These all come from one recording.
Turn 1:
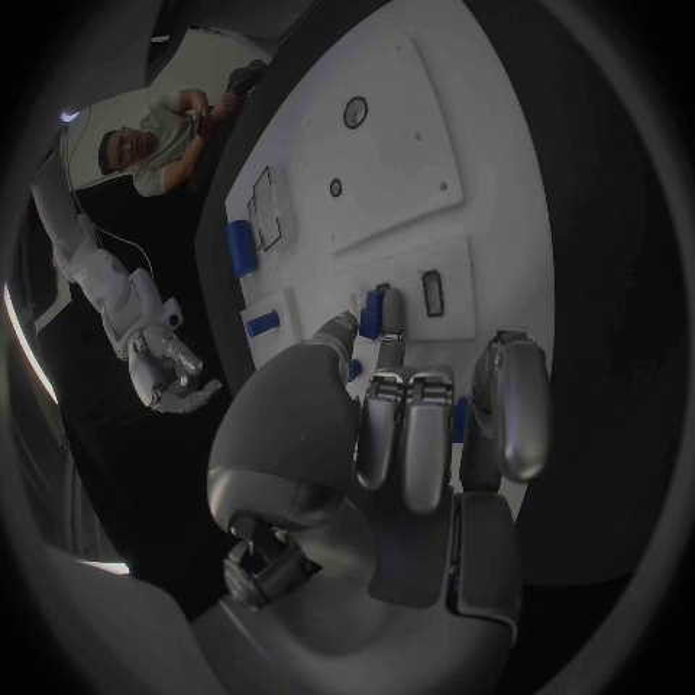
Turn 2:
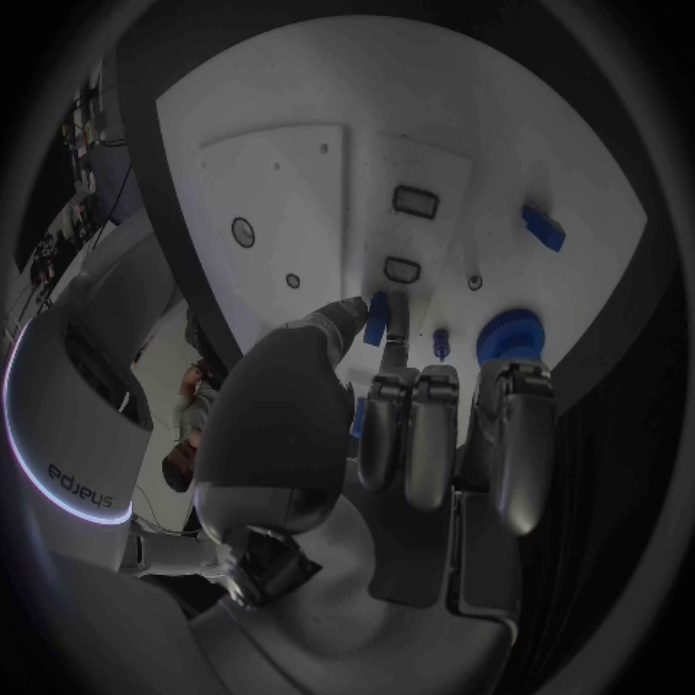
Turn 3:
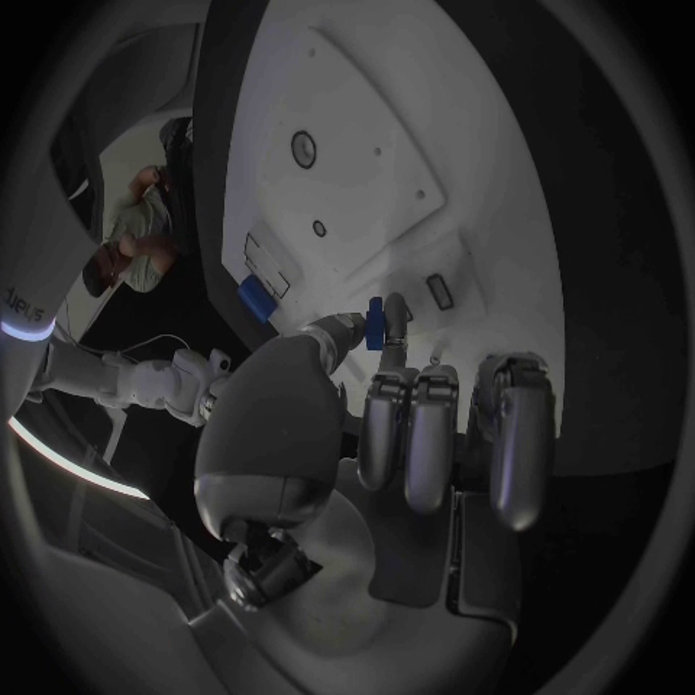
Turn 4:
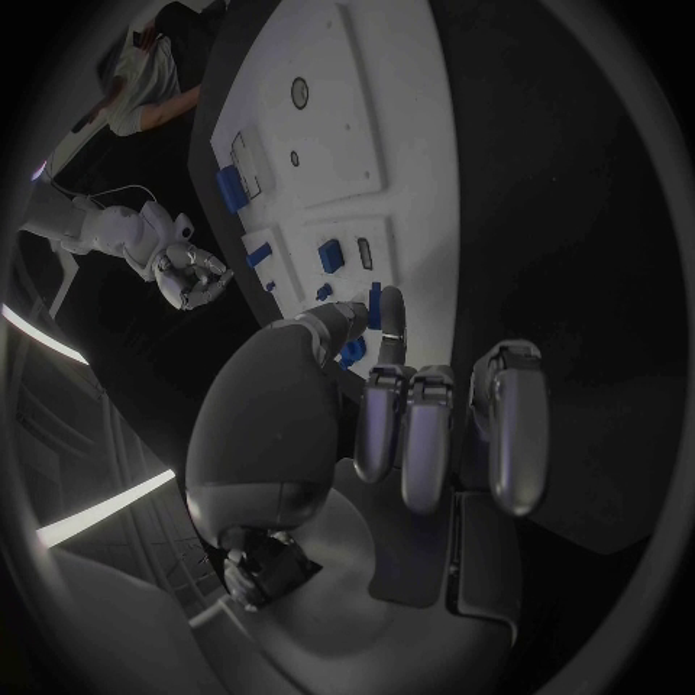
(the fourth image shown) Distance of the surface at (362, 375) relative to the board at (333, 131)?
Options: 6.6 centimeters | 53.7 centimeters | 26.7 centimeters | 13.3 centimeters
26.7 centimeters
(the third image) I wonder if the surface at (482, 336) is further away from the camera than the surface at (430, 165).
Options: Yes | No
Yes
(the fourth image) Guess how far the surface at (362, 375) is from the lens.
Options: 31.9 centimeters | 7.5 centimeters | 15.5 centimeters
31.9 centimeters
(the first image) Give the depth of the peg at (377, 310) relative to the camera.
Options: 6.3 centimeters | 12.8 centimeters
12.8 centimeters
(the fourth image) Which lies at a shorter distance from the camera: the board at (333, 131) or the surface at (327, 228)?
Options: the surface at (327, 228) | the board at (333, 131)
the board at (333, 131)
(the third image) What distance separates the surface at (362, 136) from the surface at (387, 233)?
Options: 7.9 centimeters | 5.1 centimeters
5.1 centimeters
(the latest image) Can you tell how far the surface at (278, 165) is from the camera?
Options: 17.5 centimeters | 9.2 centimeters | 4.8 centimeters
17.5 centimeters
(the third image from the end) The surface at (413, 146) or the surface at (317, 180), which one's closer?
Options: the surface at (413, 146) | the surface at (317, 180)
the surface at (413, 146)
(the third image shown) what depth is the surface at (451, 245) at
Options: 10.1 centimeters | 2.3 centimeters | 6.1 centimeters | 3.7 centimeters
10.1 centimeters
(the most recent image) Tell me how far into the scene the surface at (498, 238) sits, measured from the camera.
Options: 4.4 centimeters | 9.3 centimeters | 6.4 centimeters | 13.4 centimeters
9.3 centimeters
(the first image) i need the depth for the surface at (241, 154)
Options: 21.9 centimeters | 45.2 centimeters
21.9 centimeters
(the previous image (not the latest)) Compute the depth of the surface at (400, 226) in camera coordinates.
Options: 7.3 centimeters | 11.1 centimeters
11.1 centimeters
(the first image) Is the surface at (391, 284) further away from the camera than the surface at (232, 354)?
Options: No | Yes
No
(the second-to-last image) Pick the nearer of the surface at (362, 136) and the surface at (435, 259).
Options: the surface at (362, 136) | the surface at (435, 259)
the surface at (362, 136)
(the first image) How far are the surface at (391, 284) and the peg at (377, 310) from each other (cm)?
2.1 centimeters
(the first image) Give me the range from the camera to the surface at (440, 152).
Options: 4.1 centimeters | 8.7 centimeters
8.7 centimeters
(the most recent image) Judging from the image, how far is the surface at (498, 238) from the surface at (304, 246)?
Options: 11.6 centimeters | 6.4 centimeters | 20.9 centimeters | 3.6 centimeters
20.9 centimeters
